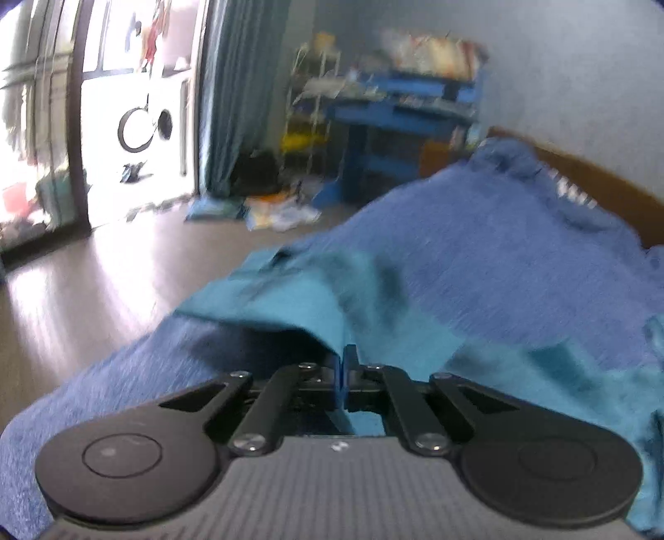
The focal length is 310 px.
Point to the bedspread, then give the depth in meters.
498,232, 0.74 m
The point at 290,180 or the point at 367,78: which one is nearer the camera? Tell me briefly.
The point at 367,78, by the look of it.
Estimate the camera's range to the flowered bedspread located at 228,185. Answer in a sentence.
No flowered bedspread in view, so I can't say.
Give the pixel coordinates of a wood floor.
83,290
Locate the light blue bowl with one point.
I don't see any light blue bowl in this image.
